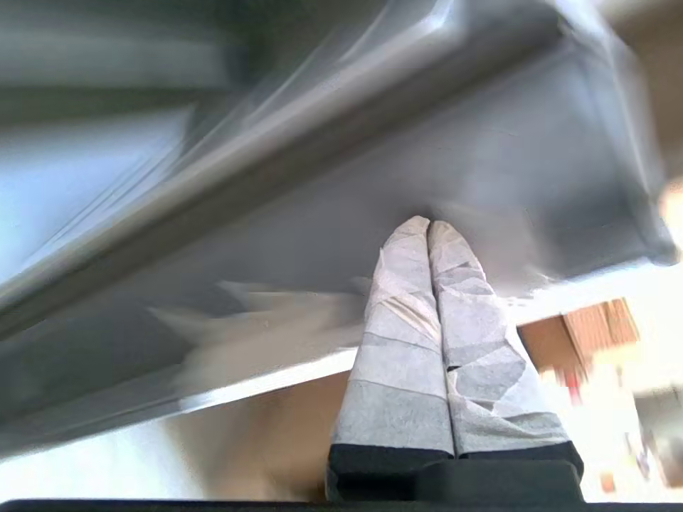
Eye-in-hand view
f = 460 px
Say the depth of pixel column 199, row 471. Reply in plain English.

The camera sees pixel column 199, row 471 at a depth of 1.333 m.

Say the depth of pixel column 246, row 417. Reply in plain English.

The camera sees pixel column 246, row 417 at a depth of 1.412 m.

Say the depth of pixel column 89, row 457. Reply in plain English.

The camera sees pixel column 89, row 457 at a depth of 1.137 m.

